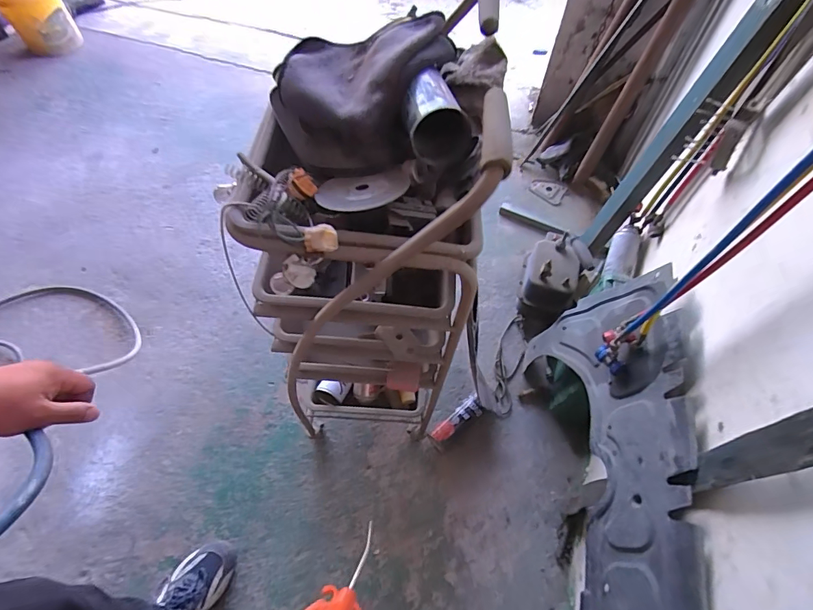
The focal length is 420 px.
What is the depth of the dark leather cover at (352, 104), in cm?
50.0
